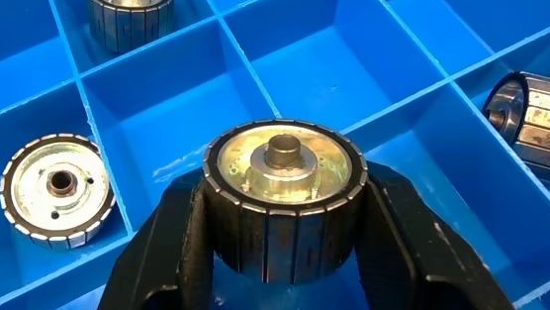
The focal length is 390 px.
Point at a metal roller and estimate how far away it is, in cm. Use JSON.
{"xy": [285, 181], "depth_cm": 8.4}
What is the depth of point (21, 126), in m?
0.133
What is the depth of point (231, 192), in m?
0.084
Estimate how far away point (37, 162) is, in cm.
12.6
